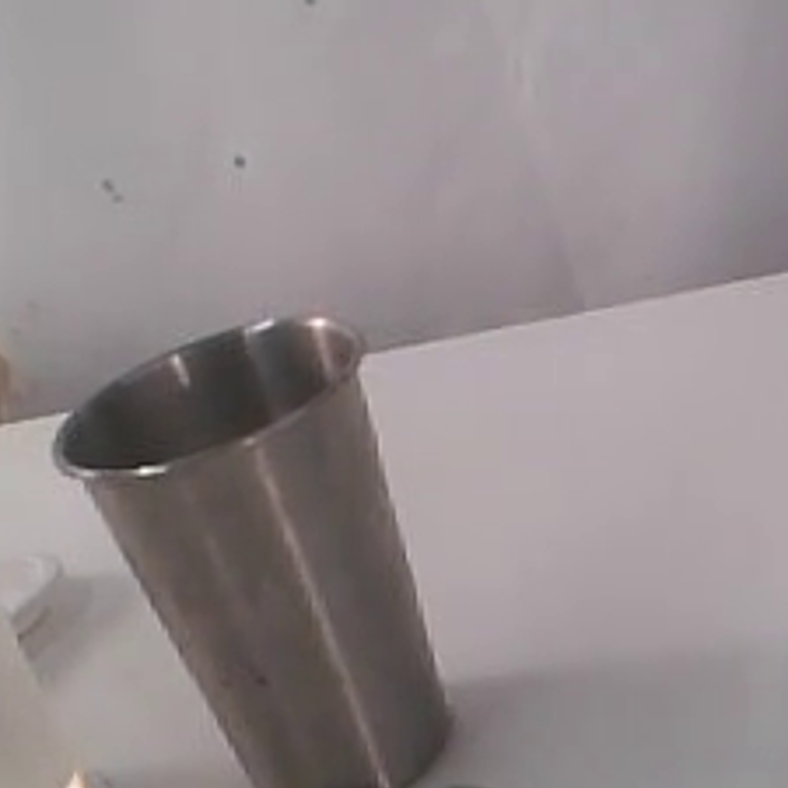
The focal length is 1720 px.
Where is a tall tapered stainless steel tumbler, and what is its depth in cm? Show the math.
Position in the image: (264, 562)
Opposite edges: (151, 602), (403, 541)
Span in pixels = √((403 − 151)² + (602 − 541)²) = 259 px
True span ≈ 6.9 cm
Depth = focal length × true span ÷ span in pixels = 1720 × 6.9 ÷ 259 = 45.8 cm
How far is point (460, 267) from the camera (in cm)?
83.1
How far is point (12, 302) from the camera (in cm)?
90.3
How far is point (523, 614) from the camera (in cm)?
55.0
